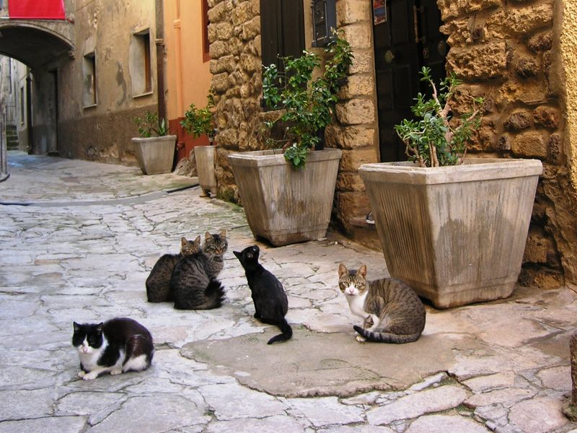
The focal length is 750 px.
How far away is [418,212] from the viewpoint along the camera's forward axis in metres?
3.81

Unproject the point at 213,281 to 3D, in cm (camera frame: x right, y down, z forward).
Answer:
(-44, 38, 438)

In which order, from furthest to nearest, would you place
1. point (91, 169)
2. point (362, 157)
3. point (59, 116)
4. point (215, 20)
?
point (59, 116) → point (91, 169) → point (215, 20) → point (362, 157)

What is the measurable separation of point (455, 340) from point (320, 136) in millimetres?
3078

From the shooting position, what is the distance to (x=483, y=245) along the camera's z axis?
3900 millimetres

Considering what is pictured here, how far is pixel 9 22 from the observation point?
17266 mm

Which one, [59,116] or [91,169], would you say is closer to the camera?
[91,169]

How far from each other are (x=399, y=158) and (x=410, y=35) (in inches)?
36.7

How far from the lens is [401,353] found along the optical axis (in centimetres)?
337

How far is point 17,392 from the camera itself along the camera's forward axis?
3.04 metres

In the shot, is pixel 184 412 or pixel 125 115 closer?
pixel 184 412

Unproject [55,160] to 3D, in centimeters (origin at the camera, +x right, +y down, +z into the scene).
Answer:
(-583, -140, 1866)

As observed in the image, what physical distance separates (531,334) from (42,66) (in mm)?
20691

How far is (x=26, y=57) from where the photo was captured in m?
21.8

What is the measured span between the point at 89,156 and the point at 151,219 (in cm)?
1027

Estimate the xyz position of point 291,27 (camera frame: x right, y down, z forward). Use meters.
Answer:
(0.02, -1.70, 6.70)

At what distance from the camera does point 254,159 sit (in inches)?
229

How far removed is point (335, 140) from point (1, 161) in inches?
328

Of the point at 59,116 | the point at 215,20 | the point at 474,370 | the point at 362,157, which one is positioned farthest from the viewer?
the point at 59,116

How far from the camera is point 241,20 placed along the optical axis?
783 cm

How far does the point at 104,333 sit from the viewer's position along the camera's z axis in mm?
3240

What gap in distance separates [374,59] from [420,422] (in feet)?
12.6
